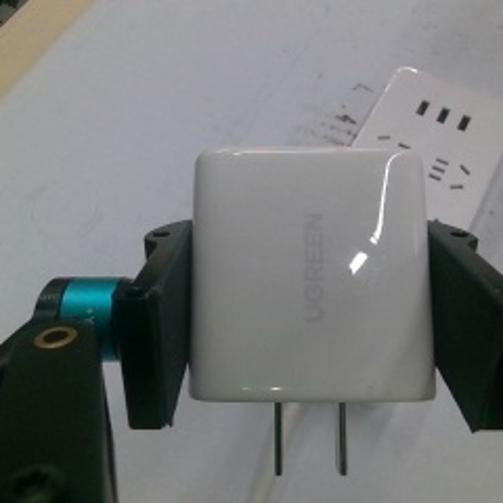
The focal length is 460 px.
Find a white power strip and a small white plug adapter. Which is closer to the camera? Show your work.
White power strip: at (434, 118), depth ≈ 29.4 cm
Small white plug adapter: at (311, 288), depth ≈ 9.0 cm
Comparison: 9.0 < 29.4
Closer to the camera: small white plug adapter
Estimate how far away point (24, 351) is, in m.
0.07
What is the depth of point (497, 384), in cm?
7.5
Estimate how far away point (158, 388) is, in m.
0.08
